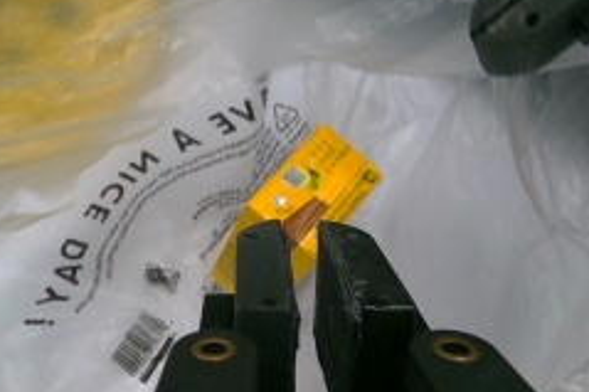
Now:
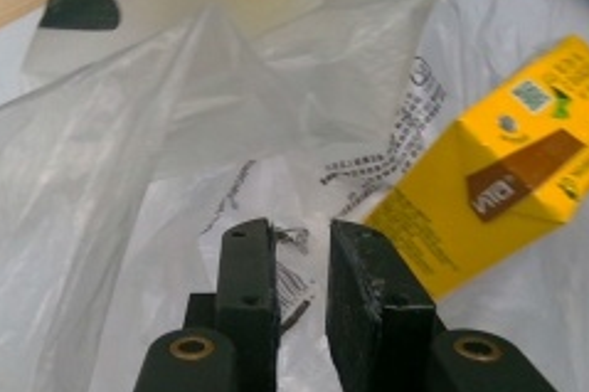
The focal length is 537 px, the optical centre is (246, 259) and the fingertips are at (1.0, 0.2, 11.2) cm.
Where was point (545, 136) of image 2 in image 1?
[304, 204]
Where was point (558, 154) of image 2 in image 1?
[312, 215]
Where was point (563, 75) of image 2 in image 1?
[314, 158]
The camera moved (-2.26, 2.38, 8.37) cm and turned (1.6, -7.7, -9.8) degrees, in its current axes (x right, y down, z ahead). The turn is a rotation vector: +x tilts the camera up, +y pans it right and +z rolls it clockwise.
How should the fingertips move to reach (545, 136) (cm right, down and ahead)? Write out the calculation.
Same point in image 1: (304, 204)
Lens distortion: small
Without the rotation = (304, 204) rotated by (-1.6, 7.7, 9.8) degrees = (386, 235)
Disparity in x = 386 - 545 = -159 px
Pixels from centre = 386 - 246 = 140 px
Depth = (focal length × move right - pixels from centre × move ahead) / disparity = (537 × (-2.26) - 140 × 8.37) / (-159) = (-1213.62 - 1171.8) / (-159) = -2385.42 / (-159) = 15.0 cm
Right of the camera = (x - centre x) × depth / focal length = (545 - 246) × 15.0 / 537 = 8.4 cm
Down from the camera = (y - centre y) × depth / focal length = (136 - 259) × 15.0 / 537 = -3.4 cm
From the fingertips = (right, down, depth) - fingertips = (8.4, -3.4, 15.0) - (1.0, 0.2, 11.2) = (7.4, -3.6, 3.8) cm
Would closing now pinch that exact spot? no
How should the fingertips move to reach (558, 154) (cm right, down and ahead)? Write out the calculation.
Same point in image 1: (312, 215)
Lens distortion: small
Without the rotation = (312, 215) rotated by (-1.6, 7.7, 9.8) degrees = (392, 247)
Disparity in x = 392 - 558 = -166 px
Pixels from centre = 392 - 246 = 146 px
Depth = (focal length × move right - pixels from centre × move ahead) / disparity = (537 × (-2.26) - 146 × 8.37) / (-166) = (-1213.62 - 1222.02) / (-166) = -2435.64 / (-166) = 14.7 cm
Right of the camera = (x - centre x) × depth / focal length = (558 - 246) × 14.7 / 537 = 8.5 cm
Down from the camera = (y - centre y) × depth / focal length = (154 - 259) × 14.7 / 537 = -2.9 cm
From the fingertips = (right, down, depth) - fingertips = (8.5, -2.9, 14.7) - (1.0, 0.2, 11.2) = (7.5, -3.1, 3.5) cm
Would closing now pinch that exact spot? no
